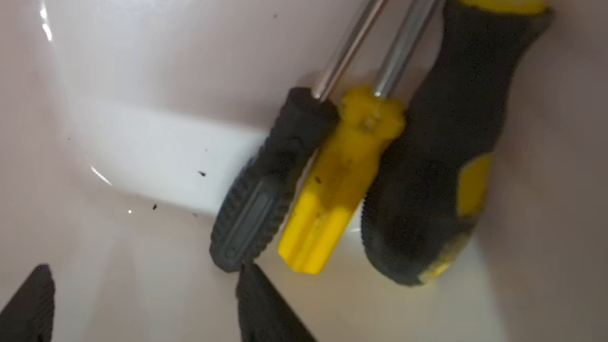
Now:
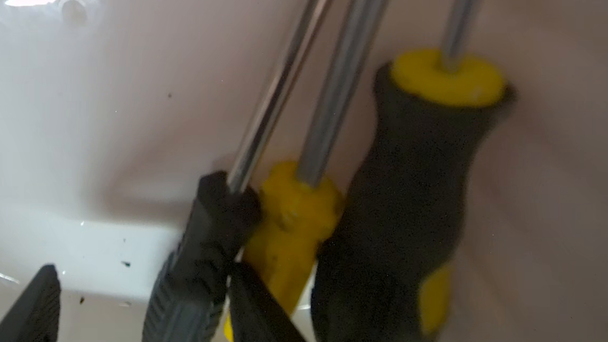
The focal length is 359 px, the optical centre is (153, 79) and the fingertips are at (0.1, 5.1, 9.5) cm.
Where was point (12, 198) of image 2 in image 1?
[125, 97]
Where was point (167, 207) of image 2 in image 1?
[256, 113]
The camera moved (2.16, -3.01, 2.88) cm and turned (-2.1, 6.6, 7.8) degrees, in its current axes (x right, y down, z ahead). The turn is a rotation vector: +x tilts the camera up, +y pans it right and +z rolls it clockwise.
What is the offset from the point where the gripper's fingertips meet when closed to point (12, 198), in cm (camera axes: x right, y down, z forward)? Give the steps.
Same point in image 1: (125, 97)
Lens distortion: small
With the camera's turn undone = (125, 97) rotated by (2.1, -6.6, -7.8) degrees = (85, 91)
Shift in y = 91 − 198 = -107 px
Pixels from centre = 91 − 79 = 12 px
Depth = (focal length × move down − pixels from centre × move ahead) ÷ shift = (359 × (-3.01) − 12 × 2.88) ÷ (-107) = (-1080.59 − 34.56) ÷ (-107) = -1115.15 ÷ (-107) = 10.4 cm
Right of the camera ≈ -4.1 cm
Down from the camera ≈ 3.2 cm
Offset = (right, down, depth) − fingertips = (-4.1, 3.2, 10.4) − (0.1, 5.1, 9.5) = (-4.2, -1.9, 0.9) cm
Is that point where the fingertips would close? no
